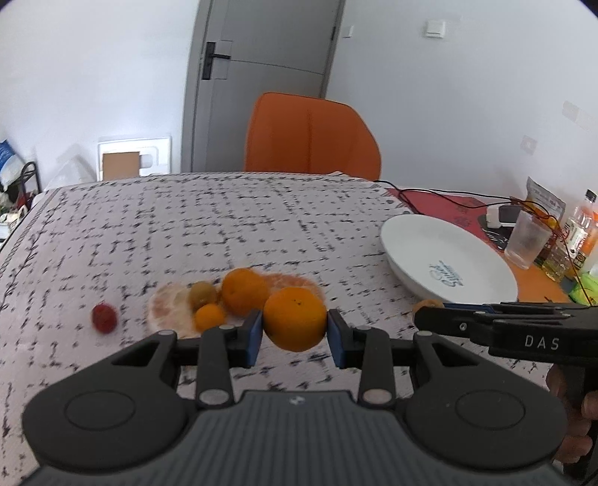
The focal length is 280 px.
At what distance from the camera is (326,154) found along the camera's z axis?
0.850 m

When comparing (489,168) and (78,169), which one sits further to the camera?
(78,169)

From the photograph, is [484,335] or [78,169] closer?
[484,335]

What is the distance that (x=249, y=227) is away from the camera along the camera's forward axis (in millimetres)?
351

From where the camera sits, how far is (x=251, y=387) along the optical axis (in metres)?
0.179

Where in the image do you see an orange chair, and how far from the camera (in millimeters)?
(310, 138), 817 millimeters

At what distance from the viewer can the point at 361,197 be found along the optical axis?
507 millimetres

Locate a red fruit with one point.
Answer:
(103, 318)

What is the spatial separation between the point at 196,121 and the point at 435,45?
4.341ft

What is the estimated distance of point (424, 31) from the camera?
2.736ft

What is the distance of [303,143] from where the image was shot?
80.1cm

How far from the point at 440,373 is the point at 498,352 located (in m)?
0.087

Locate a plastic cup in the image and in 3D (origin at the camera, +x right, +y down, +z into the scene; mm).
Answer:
[525,239], at (452, -20, 412)

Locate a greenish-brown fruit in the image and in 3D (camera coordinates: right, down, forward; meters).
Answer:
(202,294), at (-0.078, 0.036, 0.219)

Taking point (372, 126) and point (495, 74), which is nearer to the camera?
point (495, 74)

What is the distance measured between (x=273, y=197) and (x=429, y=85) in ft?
3.138

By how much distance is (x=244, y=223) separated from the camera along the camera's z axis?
0.357 m

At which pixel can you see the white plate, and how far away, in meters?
(418,235), 0.380 meters

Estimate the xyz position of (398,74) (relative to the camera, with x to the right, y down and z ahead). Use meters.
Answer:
(0.473, -0.811, 1.045)

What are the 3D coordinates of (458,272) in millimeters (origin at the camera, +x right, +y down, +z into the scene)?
(226, 32, 343)

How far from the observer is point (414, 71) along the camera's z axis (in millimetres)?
958

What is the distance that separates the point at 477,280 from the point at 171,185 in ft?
1.625
